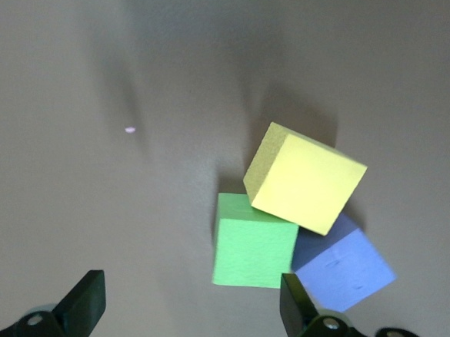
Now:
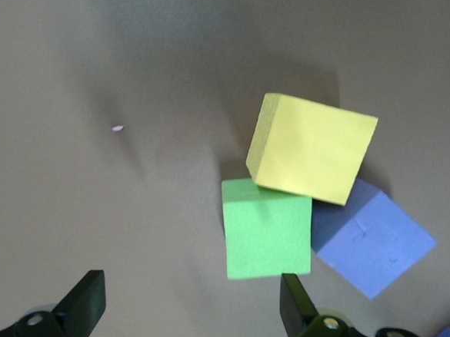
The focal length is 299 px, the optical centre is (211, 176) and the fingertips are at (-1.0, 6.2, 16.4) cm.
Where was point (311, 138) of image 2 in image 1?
[308, 175]
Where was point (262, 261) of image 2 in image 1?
[245, 273]
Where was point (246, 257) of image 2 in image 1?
[232, 267]
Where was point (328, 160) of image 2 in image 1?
[319, 196]
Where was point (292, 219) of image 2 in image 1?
[278, 241]
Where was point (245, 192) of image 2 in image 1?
[240, 209]
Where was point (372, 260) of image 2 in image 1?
[340, 285]
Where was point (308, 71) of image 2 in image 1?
[313, 108]
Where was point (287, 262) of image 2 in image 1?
[266, 277]
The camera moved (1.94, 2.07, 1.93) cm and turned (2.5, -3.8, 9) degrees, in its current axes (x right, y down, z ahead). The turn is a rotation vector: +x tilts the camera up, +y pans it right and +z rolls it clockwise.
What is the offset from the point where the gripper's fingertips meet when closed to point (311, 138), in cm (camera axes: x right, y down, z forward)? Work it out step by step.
In image 1: (308, 175)
Lens distortion: small
With the camera's turn undone = (308, 175) rotated by (-2.5, 3.8, -9) degrees = (330, 171)
Parallax in y = 171 - 138 = 33 px
Pixels from centre = 171 - 176 = -5 px
Depth = (focal length * move down - pixels from centre * move ahead) / parallax = (299 * 2.07 - (-5) * 1.93) / 33 = (618.93 - (-9.65)) / 33 = 628.58 / 33 = 19.0 cm
Right of the camera = (x - centre x) * depth / focal length = (311 - 211) * 19.0 / 299 = 6.4 cm
Down from the camera = (y - centre y) * depth / focal length = (138 - 176) * 19.0 / 299 = -2.4 cm
Offset = (right, down, depth) - fingertips = (6.4, -2.4, 19.0) - (-1.0, 6.2, 16.4) = (7.4, -8.6, 2.6) cm
If I closed now, would that point be between the fingertips? no
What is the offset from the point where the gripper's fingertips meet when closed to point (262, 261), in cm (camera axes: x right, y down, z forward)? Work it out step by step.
In image 1: (245, 273)
Lens distortion: small
With the camera's turn undone = (245, 273) rotated by (-2.5, 3.8, -9) degrees = (282, 280)
Parallax in x = 282 - 262 = 20 px
Pixels from centre = 282 - 211 = 71 px
Depth = (focal length * move right - pixels from centre * move ahead) / parallax = (299 * 1.94 - 71 * 1.93) / 20 = (580.06 - 137.03) / 20 = 443.03 / 20 = 22.2 cm
Right of the camera = (x - centre x) * depth / focal length = (262 - 211) * 22.2 / 299 = 3.8 cm
Down from the camera = (y - centre y) * depth / focal length = (261 - 176) * 22.2 / 299 = 6.3 cm
Offset = (right, down, depth) - fingertips = (3.8, 6.3, 22.2) - (-1.0, 6.2, 16.4) = (4.8, 0.1, 5.8) cm
If I closed now, would that point be between the fingertips? no
